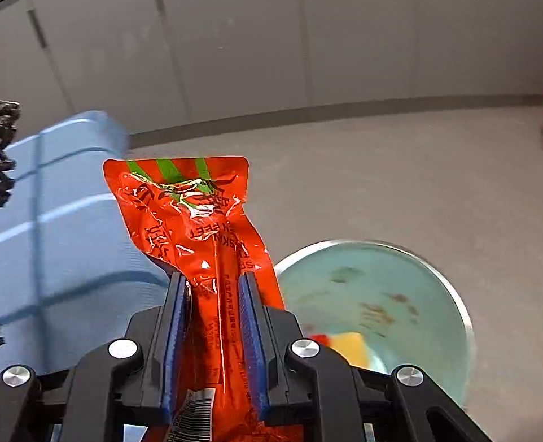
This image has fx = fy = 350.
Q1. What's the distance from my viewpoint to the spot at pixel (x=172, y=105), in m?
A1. Approximately 1.144 m

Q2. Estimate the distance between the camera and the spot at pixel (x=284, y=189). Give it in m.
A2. Approximately 1.043 m

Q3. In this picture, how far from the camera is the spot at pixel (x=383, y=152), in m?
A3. Approximately 1.119 m

